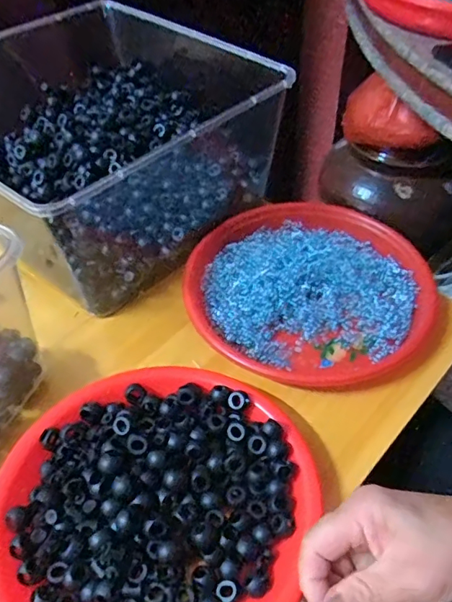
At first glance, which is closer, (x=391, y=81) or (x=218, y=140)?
(x=218, y=140)

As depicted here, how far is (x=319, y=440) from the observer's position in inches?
15.44

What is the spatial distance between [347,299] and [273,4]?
0.78 metres

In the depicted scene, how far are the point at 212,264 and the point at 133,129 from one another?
0.17 m

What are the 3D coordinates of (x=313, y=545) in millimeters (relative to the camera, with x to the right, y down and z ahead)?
(48, 135, 251)

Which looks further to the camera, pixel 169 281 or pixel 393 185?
pixel 393 185

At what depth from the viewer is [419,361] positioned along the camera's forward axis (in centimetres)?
43.3

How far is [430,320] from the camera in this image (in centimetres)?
46.6

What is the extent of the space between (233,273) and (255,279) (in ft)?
0.09

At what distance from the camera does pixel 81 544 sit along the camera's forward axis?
1.054 ft

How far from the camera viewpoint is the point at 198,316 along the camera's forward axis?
0.46 m

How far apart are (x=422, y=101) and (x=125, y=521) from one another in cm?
66.0

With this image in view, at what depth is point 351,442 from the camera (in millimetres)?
396

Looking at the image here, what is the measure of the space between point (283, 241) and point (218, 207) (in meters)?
0.08

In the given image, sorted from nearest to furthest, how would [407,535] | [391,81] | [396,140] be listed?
[407,535], [391,81], [396,140]

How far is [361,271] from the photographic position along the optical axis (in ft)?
1.67

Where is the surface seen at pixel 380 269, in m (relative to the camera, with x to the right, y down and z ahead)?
(0.165, -0.030, 0.518)

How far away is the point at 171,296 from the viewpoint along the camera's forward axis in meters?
0.51

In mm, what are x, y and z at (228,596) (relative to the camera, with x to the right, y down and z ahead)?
(2, 195, 298)

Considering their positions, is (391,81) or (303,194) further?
(303,194)

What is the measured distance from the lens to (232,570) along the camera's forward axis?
308 millimetres

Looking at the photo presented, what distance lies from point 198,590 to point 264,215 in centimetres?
39.0

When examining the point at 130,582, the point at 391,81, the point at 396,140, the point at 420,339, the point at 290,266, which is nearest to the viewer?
the point at 130,582
